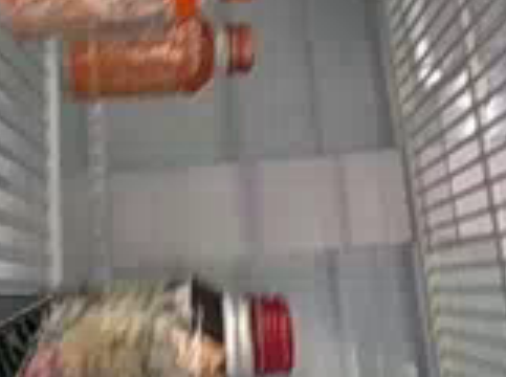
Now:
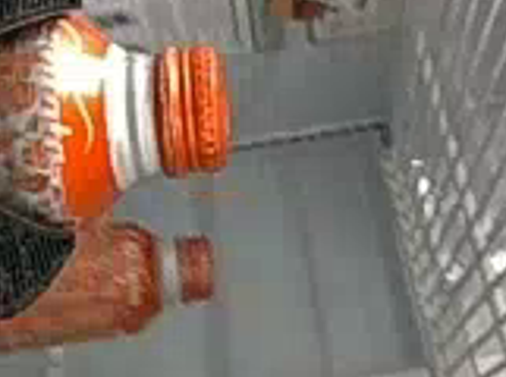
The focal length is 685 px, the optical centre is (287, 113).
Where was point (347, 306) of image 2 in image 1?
[337, 98]
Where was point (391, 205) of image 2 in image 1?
[383, 19]
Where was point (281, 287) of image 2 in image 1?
[284, 78]
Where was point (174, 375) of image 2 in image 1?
[193, 140]
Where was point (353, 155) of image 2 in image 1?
out of view
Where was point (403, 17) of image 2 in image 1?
out of view
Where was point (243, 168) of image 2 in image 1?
out of view
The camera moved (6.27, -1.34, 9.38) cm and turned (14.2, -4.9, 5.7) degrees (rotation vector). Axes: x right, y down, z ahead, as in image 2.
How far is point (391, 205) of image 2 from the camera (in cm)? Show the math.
In image 1: (383, 19)
Lens distortion: small
Corrected for the turn = (383, 19) rotated by (-14.2, 4.9, -5.7) degrees = (442, 177)
Disparity in x = 442 - 391 = 51 px
Pixels from centre = 442 - 287 = 155 px
Depth = (focal length · move right - pixels from centre · move ahead) / disparity = (685 · 6.27 - 155 · 9.38) / 51 = (4294.95 - 1453.9) / 51 = 2841.05 / 51 = 55.7 cm
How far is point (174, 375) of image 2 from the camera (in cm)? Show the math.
In image 1: (193, 140)
Lens distortion: small
Corrected for the turn = (193, 140) rotated by (-14.2, 4.9, -5.7) degrees = (262, 321)
Disparity in x = 262 - 174 = 88 px
Pixels from centre = 262 - 287 = -25 px
Depth = (focal length · move right - pixels from centre · move ahead) / disparity = (685 · 6.27 - (-25) · 9.38) / 88 = (4294.95 - (-234.5)) / 88 = 4529.45 / 88 = 51.5 cm
